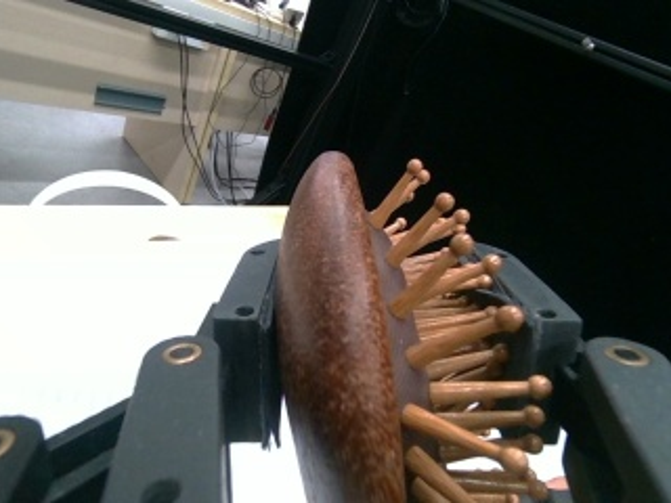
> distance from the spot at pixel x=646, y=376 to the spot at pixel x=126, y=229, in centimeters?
46.5 centimeters
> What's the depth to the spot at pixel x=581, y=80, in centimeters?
109.3 centimeters
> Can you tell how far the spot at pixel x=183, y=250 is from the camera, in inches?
18.0 inches
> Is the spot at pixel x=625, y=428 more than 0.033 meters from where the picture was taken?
Yes
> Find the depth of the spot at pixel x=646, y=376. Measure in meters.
0.069 meters
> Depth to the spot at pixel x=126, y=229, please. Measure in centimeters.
45.4 centimeters
